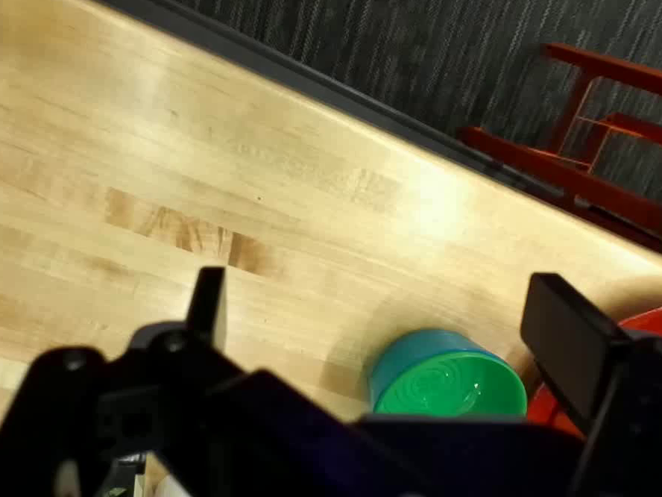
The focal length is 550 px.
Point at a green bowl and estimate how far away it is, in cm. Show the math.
Pixel: (411, 389)
Opposite edges: (370, 372), (515, 372)
Size in the image = 515 - 370 = 145 px
Actual size ~ 10.8 cm
Depth = focal length * actual size / size in the image = 550 * 10.8 / 145 = 41.0 cm
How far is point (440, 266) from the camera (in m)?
0.42
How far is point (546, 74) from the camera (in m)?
1.38
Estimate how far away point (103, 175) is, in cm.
36.7
